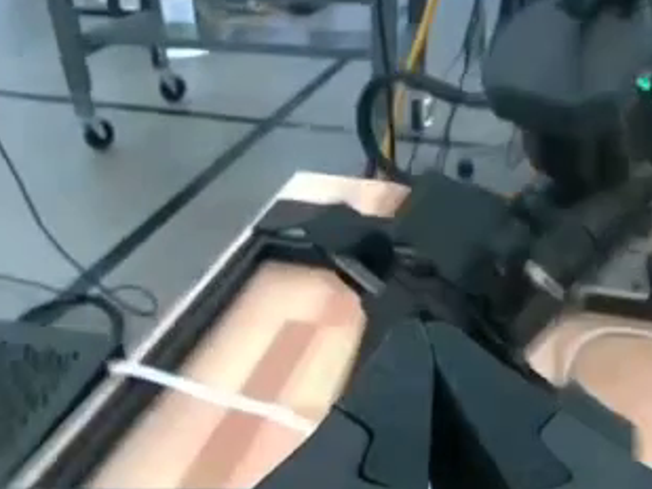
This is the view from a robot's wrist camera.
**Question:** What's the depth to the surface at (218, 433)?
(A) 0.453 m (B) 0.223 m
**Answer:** A

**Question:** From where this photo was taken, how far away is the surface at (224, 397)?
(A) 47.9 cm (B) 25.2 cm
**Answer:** A

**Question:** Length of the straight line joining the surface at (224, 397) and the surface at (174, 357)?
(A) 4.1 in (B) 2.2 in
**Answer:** B

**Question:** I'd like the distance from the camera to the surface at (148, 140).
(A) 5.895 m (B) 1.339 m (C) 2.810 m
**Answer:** C

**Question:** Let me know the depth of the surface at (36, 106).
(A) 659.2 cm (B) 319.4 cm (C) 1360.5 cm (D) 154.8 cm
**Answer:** B

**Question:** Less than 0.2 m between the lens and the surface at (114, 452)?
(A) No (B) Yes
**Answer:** A

